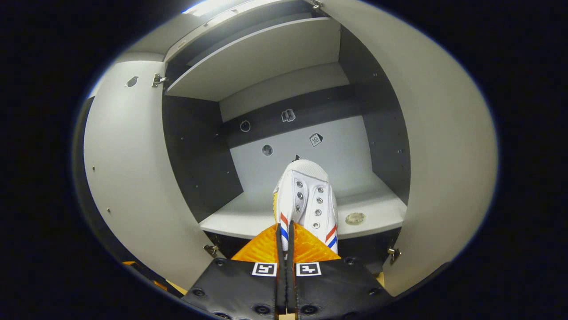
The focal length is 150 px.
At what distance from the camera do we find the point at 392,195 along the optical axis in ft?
0.71

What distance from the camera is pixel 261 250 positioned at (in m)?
0.09

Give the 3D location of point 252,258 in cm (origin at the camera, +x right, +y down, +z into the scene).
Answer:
(-2.3, 7.5, 7.6)

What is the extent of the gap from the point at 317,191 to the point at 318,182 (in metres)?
0.01

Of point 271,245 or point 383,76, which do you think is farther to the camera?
point 383,76

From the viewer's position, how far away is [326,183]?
0.556 feet

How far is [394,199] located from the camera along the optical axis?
202 millimetres

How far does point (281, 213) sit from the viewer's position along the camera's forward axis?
0.14 m

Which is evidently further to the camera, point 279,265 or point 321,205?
point 321,205

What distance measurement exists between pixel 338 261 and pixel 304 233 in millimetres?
51

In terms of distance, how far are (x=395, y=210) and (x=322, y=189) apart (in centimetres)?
15.2

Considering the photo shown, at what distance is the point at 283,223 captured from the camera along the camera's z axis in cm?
12.8

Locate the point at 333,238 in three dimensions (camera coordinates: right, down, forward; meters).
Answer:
(0.051, 0.089, 0.123)

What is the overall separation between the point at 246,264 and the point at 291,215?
7.7 centimetres

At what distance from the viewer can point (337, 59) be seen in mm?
254

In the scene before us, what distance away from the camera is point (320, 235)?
12.7 cm

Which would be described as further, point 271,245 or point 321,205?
point 321,205

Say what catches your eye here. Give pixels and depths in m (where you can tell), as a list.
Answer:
- white shoe (305, 199): 0.153 m
- small round disc (354, 218)
